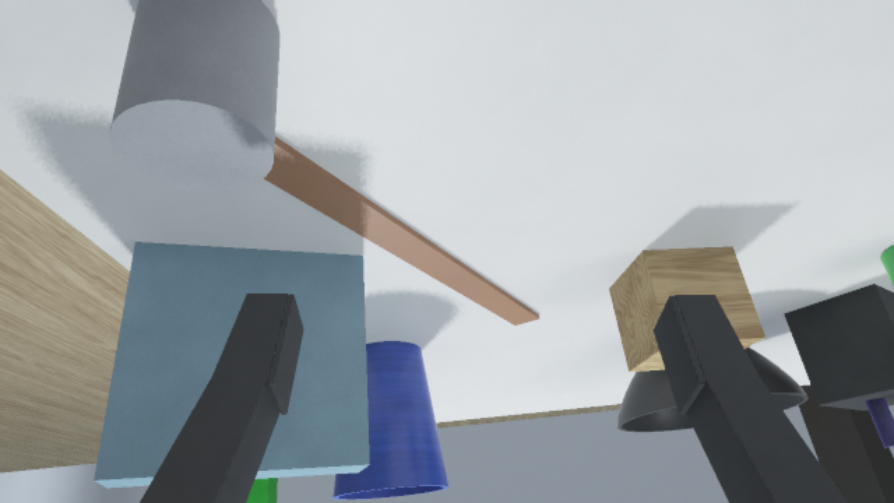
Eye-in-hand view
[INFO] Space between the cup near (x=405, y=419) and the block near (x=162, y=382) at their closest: 9.1 centimeters
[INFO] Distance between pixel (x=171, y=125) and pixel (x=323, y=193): 8.9 centimeters
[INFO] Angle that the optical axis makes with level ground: 27 degrees
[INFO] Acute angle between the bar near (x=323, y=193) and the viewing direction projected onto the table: 28 degrees
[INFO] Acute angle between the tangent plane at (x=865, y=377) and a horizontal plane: 90 degrees
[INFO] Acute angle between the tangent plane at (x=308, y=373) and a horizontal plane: 90 degrees
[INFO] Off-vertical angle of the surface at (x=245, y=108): 0 degrees
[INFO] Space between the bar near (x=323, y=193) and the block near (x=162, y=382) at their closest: 1.4 centimeters
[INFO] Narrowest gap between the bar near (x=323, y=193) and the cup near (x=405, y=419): 6.8 centimeters
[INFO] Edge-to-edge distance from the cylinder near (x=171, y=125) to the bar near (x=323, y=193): 1.0 centimeters
